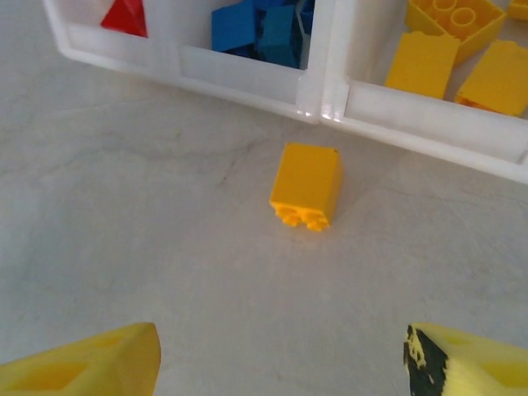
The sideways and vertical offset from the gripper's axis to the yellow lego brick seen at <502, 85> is 12 cm to the right and 5 cm up.
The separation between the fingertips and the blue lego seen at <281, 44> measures 19 cm.
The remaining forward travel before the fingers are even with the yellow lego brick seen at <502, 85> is 12 cm.
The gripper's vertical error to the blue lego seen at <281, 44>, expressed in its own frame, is 7 cm up.
